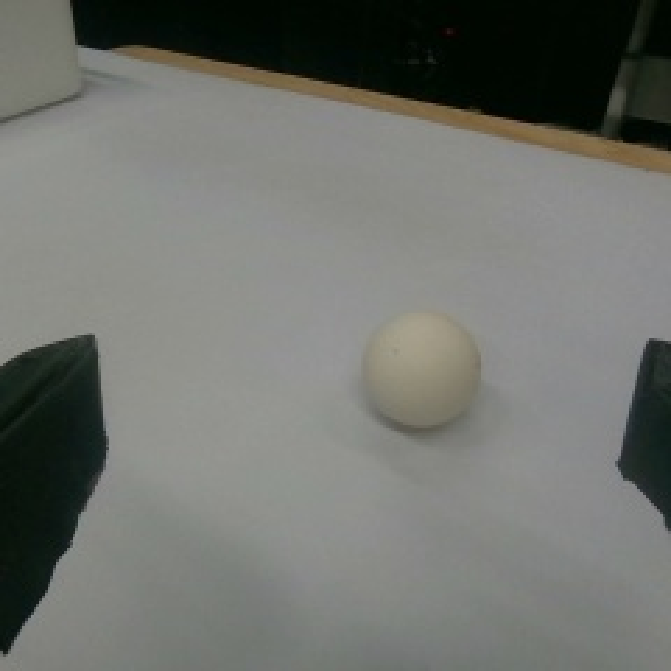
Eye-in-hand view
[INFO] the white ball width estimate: 3.8 centimetres
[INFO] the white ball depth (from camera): 19.7 centimetres
